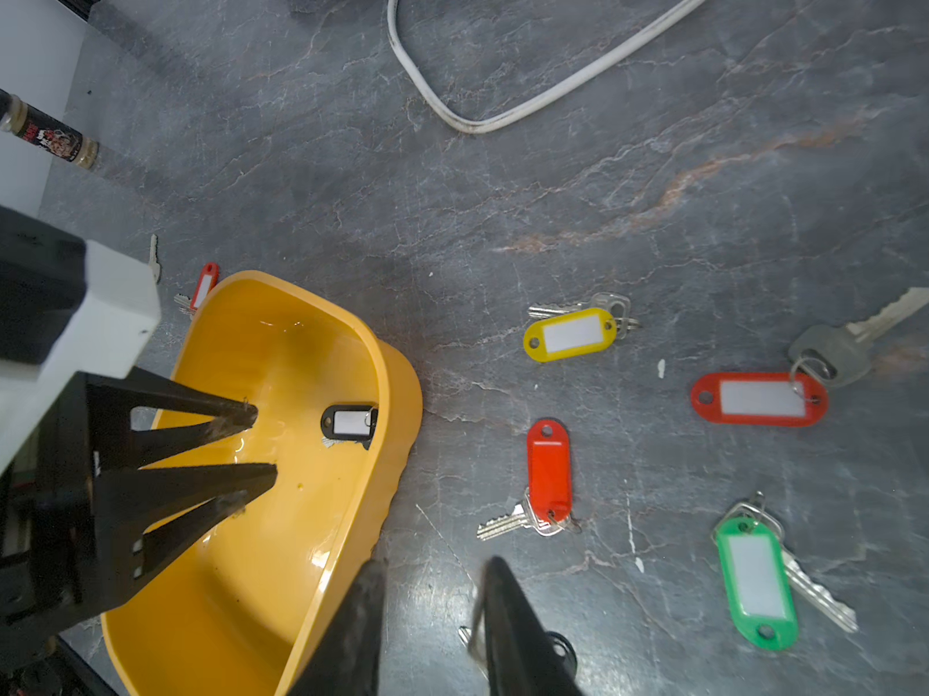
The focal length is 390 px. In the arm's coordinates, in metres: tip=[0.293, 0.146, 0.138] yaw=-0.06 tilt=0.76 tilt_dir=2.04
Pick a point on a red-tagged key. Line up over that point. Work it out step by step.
Red-tagged key: at (547, 441)
Going straight down, the gripper lands at: (539, 488)
Offset right in the picture ≈ 0.005 m
Offset up in the picture ≈ 0.023 m
Picture right, in the arm's axes = (cos(yaw), sin(yaw)) = (cos(-0.06), sin(-0.06)) = (0.998, -0.060)
Picture up, in the arm's axes = (-sin(yaw), cos(yaw)) = (0.060, 0.998)
Move = offset right × picture right + offset up × picture up = 0.005 × (0.998, -0.060) + 0.023 × (0.060, 0.998) = (0.006, 0.023) m
Target = tip + move = (0.293, 0.146) + (0.006, 0.023) = (0.299, 0.169) m
Length of the move = √(0.006² + 0.023²) = 0.024 m
Lined up already (within 0.02 m)? 0.024 ≥ 0.02, so no
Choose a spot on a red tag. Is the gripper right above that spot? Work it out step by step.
Red tag: at (733, 397)
Going straight down, the gripper lands at: (539, 488)
Offset right in the picture ≈ 0.090 m
Offset up in the picture ≈ 0.043 m
Picture right, in the arm's axes = (cos(yaw), sin(yaw)) = (cos(-0.06), sin(-0.06)) = (0.998, -0.060)
Picture up, in the arm's axes = (-sin(yaw), cos(yaw)) = (0.060, 0.998)
Move = offset right × picture right + offset up × picture up = 0.090 × (0.998, -0.060) + 0.043 × (0.060, 0.998) = (0.092, 0.038) m
Target = tip + move = (0.293, 0.146) + (0.092, 0.038) = (0.385, 0.184) m
Length of the move = √(0.092² + 0.038²) = 0.100 m
Lined up (within 0.02 m)? 0.100 ≥ 0.02, so no
